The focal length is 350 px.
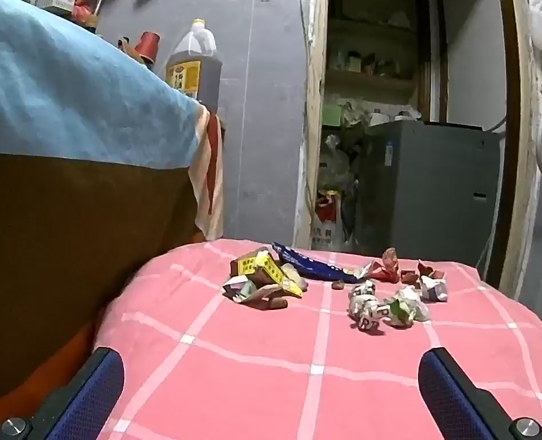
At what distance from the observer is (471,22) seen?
1454mm

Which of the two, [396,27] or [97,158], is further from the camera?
[396,27]

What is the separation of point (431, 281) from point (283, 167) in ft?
1.96

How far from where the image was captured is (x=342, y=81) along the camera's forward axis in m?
2.10

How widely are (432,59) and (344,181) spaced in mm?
1046

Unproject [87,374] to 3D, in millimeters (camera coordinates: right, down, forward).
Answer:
(-54, 45, 86)

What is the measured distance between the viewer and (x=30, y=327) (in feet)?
0.69

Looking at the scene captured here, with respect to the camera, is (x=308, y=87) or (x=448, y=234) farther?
(x=448, y=234)

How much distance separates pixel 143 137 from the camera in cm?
36.5

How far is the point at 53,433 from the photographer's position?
5.9 centimetres

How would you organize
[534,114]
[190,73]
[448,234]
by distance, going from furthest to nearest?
[448,234], [534,114], [190,73]

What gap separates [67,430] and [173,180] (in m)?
0.48

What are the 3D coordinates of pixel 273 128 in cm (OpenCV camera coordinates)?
(0.8, -24.3, 90.9)

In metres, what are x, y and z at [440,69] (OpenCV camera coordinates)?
(1.052, -0.960, 1.879)

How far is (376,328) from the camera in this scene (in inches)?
12.09

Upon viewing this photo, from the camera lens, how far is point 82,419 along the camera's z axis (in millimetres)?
74

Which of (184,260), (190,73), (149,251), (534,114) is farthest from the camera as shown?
(534,114)

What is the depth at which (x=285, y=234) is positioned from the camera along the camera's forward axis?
3.137 ft

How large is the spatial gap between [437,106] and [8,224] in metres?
2.27

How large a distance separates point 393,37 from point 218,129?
1.86 metres

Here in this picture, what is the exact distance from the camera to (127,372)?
0.716 feet

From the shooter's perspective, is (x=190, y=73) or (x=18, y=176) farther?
(x=190, y=73)

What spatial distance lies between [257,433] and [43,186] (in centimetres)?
21.5
